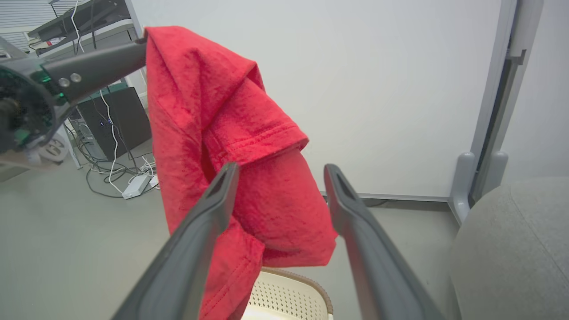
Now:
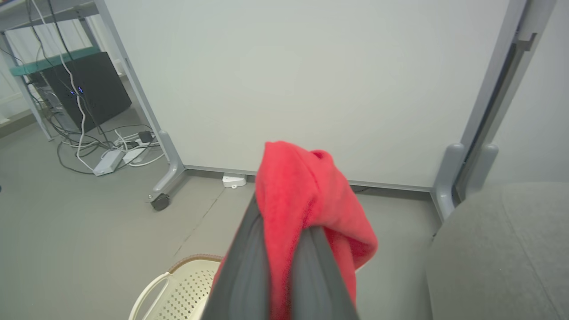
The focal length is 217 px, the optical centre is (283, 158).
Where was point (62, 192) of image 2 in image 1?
[93, 215]
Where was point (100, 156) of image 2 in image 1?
[127, 181]
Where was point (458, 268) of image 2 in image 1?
[479, 259]
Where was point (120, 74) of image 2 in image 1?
[144, 106]
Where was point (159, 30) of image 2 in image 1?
hidden
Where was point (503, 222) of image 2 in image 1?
[514, 211]
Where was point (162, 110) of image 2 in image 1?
hidden
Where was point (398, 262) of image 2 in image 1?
[422, 271]
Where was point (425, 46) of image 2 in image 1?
[427, 67]
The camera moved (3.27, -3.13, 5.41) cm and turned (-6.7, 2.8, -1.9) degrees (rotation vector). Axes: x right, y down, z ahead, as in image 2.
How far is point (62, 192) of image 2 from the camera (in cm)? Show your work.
In image 1: (93, 215)
Lens distortion: too large to triangulate
Depth ≈ 99.1 cm
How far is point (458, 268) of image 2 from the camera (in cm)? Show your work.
In image 1: (479, 259)
Lens distortion: too large to triangulate
Depth ≈ 30.8 cm
